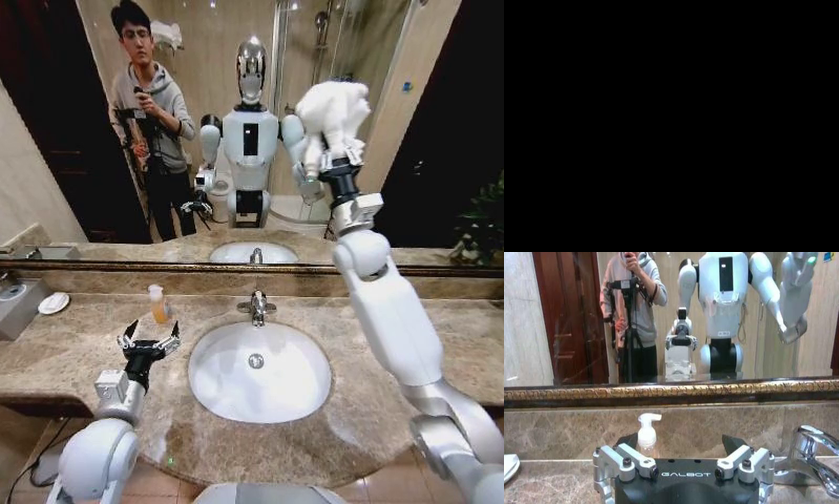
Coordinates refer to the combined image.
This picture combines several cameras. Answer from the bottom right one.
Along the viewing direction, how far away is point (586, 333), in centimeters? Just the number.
149.2
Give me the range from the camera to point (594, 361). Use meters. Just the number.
1.543
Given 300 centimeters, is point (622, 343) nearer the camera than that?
Yes.
